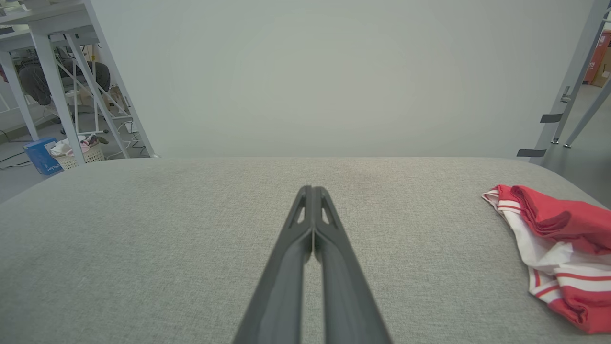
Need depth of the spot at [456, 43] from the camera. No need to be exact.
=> 0.51 meters
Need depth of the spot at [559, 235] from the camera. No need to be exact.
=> 0.21 meters
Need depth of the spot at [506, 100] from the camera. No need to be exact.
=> 0.54 meters
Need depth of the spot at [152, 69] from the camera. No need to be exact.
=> 0.68 meters
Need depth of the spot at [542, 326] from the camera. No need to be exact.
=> 0.18 meters
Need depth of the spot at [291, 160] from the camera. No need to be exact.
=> 0.48 meters
